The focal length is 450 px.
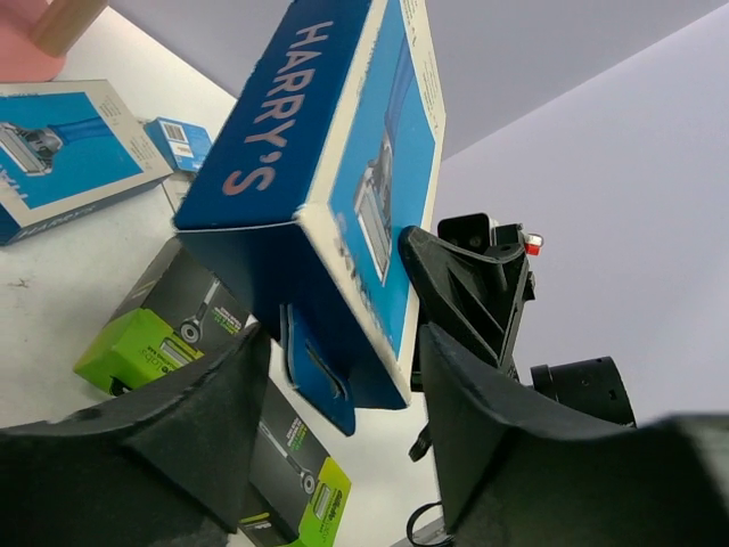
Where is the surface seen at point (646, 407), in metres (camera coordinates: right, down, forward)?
(0.473, 0.214, 0.737)

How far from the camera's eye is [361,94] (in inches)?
5.19

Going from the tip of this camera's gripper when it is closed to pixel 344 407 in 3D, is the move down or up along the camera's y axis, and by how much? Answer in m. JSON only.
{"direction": "down", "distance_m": 0.025}

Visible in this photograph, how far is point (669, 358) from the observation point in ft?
2.41

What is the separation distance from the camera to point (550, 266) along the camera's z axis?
86.5cm

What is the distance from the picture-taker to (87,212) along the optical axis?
1.308ft

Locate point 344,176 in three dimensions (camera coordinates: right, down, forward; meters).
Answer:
(-0.005, -0.027, 0.118)

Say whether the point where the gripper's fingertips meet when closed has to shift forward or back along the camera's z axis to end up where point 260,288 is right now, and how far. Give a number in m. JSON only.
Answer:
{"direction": "back", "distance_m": 0.033}

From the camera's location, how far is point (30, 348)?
12.79 inches

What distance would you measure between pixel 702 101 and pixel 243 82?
79.3 cm

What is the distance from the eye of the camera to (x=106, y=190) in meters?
0.40

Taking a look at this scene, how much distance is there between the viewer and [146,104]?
539 mm

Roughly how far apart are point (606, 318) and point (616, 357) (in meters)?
0.07

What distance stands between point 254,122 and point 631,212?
0.87m

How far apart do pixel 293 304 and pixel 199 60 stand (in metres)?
0.67

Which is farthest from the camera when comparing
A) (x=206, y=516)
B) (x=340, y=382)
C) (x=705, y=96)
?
(x=705, y=96)

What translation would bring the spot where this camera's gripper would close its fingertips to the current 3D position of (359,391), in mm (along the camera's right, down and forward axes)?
(4, 23, 12)

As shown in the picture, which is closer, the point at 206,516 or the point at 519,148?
the point at 206,516

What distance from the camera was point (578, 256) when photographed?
0.84 m

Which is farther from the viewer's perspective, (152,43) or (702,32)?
(702,32)

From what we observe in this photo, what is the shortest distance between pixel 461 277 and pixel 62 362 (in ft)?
1.01

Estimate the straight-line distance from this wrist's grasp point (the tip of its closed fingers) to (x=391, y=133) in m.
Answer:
0.08

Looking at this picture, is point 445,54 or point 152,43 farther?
point 445,54

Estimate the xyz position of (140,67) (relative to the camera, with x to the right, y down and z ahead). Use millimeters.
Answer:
(-278, -264, 556)

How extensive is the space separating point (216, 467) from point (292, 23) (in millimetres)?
137

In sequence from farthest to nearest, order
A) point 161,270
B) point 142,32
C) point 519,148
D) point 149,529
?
point 519,148 > point 142,32 > point 161,270 > point 149,529

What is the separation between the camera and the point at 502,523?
0.07m
